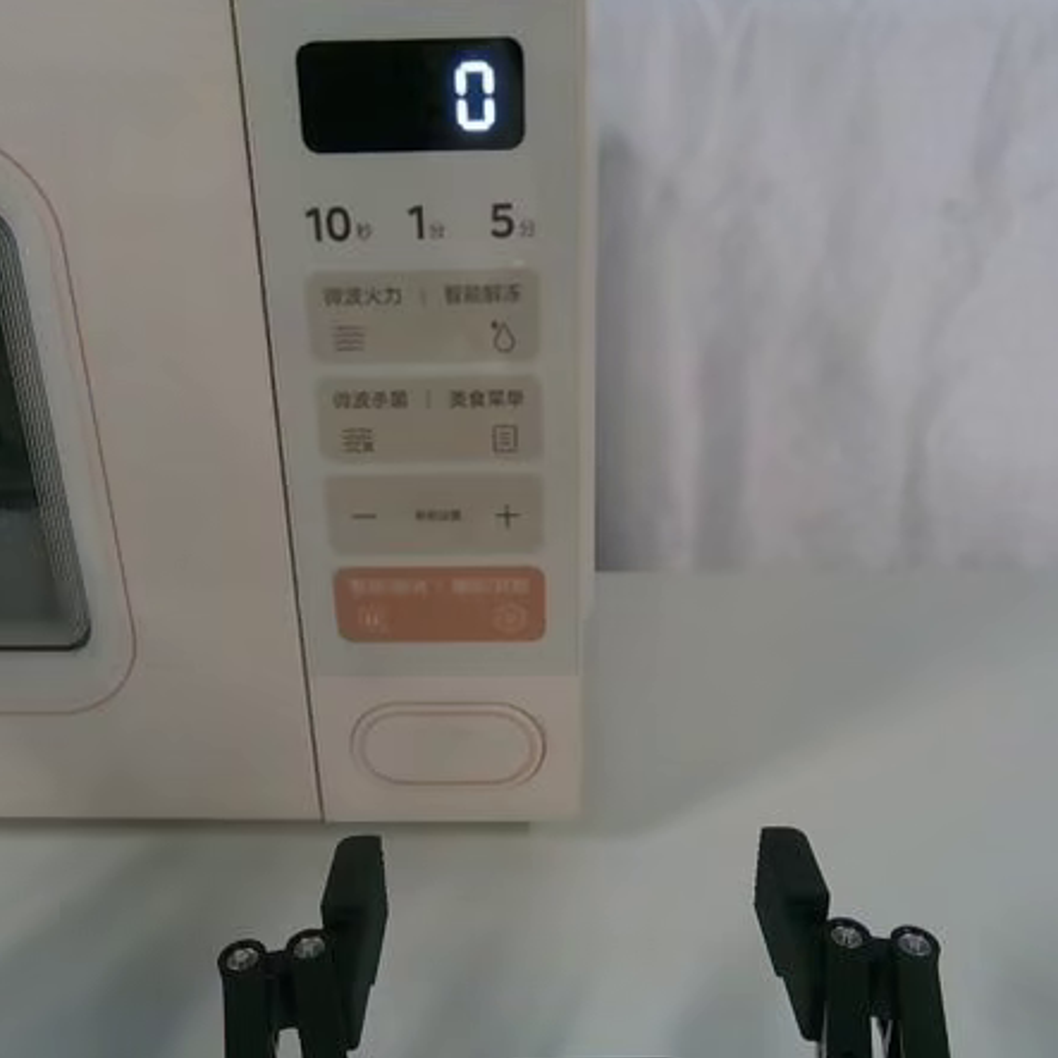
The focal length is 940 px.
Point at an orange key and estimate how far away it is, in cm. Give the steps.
Position in the image: (440, 607)
Opposite edges: (335, 604), (545, 604)
Size in pixels = 545 - 335 = 210 px
Real size ≈ 5.9 cm
Distance = focal length * real size / size in pixels = 940 * 5.9 / 210 = 26.4 cm
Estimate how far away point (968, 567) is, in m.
0.591
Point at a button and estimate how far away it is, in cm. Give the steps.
Position in the image: (450, 748)
Opposite edges: (352, 746), (543, 746)
Size in pixels = 543 - 352 = 191 px
Real size ≈ 5.7 cm
Distance = focal length * real size / size in pixels = 940 * 5.7 / 191 = 28.1 cm
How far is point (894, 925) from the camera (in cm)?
26.9
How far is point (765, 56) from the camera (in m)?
0.491
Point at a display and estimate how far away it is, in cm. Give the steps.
Position in the image: (411, 91)
Opposite edges: (300, 98), (524, 93)
Size in pixels = sqrt((524 - 300)^2 + (98 - 93)^2) = 224 px
Real size ≈ 5.2 cm
Distance = focal length * real size / size in pixels = 940 * 5.2 / 224 = 21.8 cm
